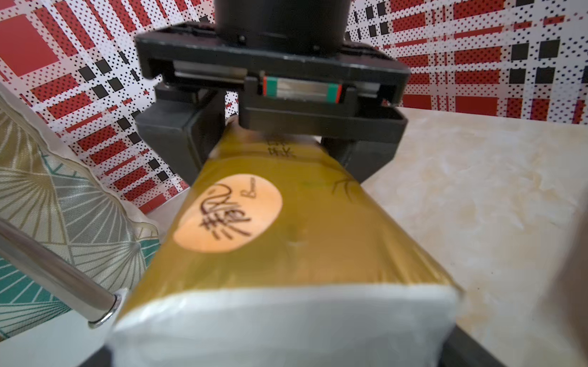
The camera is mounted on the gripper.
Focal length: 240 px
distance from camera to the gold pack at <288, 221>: 6.2 centimeters
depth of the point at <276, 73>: 8.5 centimeters
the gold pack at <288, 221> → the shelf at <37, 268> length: 24.0 centimeters
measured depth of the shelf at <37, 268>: 18.6 centimeters
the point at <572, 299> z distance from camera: 17.2 centimeters
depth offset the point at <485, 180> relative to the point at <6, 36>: -9.6 centimeters
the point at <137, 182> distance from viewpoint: 55.4 centimeters
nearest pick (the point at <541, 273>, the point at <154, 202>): the point at <541, 273>
